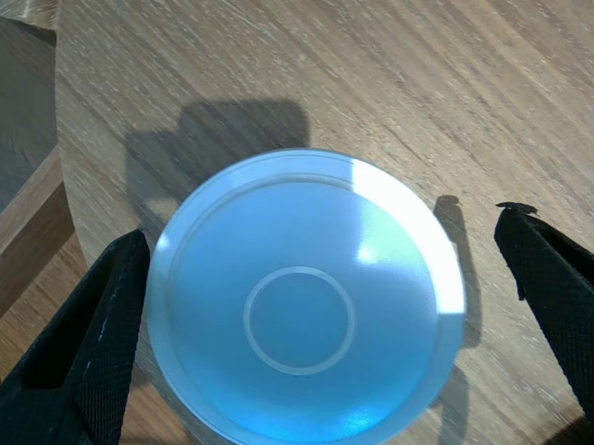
Input: Is it pixel [275, 231] or pixel [77, 363] that's closer to the camera?
Output: Pretty sure it's pixel [77, 363].
Input: What's the 3D distance pixel [547, 417] to pixel [244, 63]? Roughly is fine.
Output: That's roughly 0.16 m.
Input: Guess how far pixel [461, 133] is from the lens. Roughly is fine.
Output: 0.16 m.
Input: Let me know the depth of pixel [540, 383]. Roughly is fine.
Output: The depth is 0.17 m.
Input: Along the viewing direction, how far away is pixel [244, 63]? Roughly is fine.
Output: Somewhere near 0.15 m.
Input: Does pixel [77, 14] fall at a range of less than 0.23 m from the camera? Return a boolean.
Output: true
